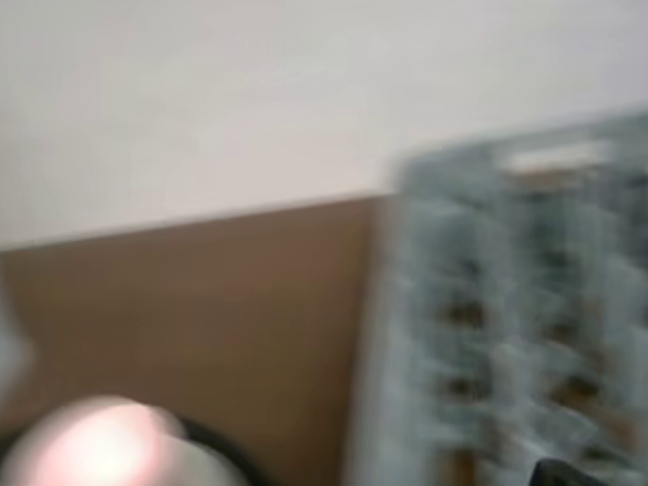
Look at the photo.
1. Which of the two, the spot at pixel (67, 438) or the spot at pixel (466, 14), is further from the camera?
I think the spot at pixel (466, 14).
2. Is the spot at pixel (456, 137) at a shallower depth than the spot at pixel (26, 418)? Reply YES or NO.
NO
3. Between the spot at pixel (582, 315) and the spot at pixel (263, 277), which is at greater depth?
The more distant is the spot at pixel (263, 277).
